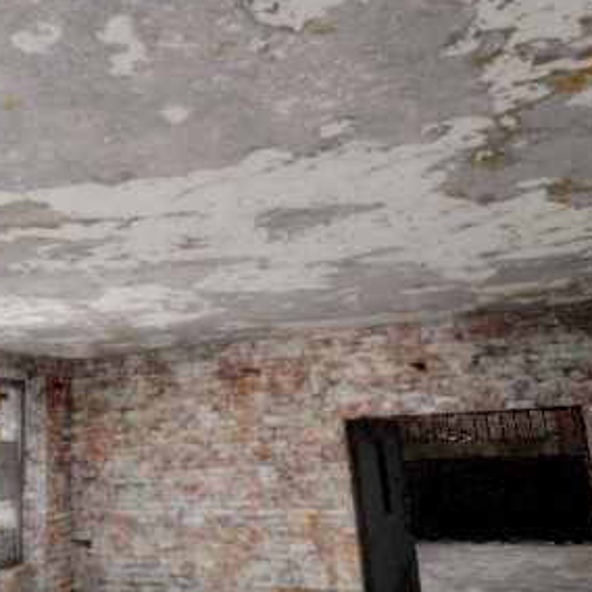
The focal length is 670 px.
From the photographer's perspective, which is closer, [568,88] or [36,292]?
[568,88]

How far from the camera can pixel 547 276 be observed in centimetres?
604

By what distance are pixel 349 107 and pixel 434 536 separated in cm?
1278

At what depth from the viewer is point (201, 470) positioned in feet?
27.1

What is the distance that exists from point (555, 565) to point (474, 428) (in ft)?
16.9

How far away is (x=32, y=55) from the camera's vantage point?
1930mm

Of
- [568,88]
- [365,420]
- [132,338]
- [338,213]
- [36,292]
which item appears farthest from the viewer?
[365,420]

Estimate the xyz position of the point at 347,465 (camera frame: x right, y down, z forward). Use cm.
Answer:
(49, 187, 790)

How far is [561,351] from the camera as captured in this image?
7658 mm

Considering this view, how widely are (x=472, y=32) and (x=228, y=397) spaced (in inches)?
261

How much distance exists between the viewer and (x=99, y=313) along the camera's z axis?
5996 mm

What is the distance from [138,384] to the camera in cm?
862

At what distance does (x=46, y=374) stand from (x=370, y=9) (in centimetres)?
743

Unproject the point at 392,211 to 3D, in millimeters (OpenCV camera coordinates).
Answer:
(509, -491, 3893)

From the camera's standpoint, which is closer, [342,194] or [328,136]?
[328,136]

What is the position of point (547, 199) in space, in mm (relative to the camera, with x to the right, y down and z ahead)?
(1330, -555, 3960)

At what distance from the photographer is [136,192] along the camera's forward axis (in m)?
3.17

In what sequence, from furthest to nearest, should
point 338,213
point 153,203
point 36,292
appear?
1. point 36,292
2. point 338,213
3. point 153,203

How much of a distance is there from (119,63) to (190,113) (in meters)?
0.44

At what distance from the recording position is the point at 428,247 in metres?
4.74

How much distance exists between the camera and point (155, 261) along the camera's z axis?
443 cm

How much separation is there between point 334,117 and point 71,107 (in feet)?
3.34

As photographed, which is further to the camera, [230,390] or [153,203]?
[230,390]
